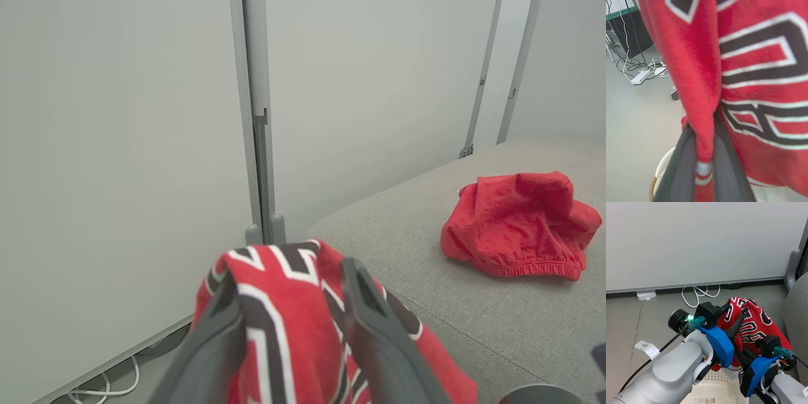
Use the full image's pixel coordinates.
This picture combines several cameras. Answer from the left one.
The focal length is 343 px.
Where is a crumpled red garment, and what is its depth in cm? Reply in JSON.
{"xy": [518, 222], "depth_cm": 42.9}
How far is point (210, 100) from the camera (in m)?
0.64
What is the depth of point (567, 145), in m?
0.92
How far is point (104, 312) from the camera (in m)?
0.65
